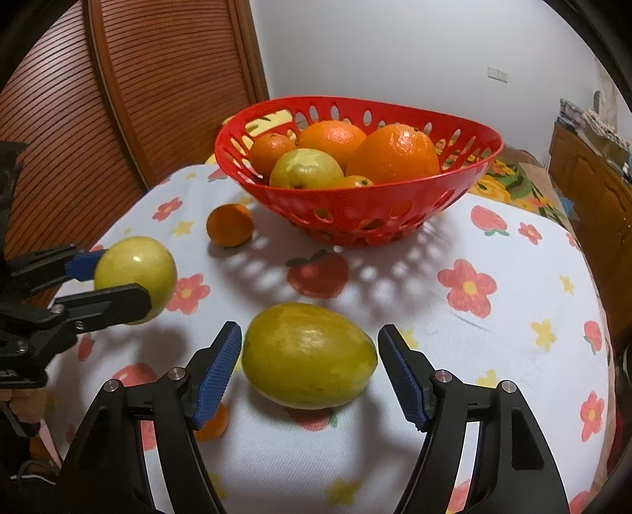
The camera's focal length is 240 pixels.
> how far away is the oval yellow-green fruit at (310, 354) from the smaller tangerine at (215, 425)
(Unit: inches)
2.9 in
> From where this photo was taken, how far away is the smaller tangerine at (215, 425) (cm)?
10.4 cm
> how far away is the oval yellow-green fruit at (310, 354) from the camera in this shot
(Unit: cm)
9.7 cm
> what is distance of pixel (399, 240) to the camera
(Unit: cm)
20.4 cm
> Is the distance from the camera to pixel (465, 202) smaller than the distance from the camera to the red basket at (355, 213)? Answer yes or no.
no
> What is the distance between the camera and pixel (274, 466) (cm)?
10.1 cm
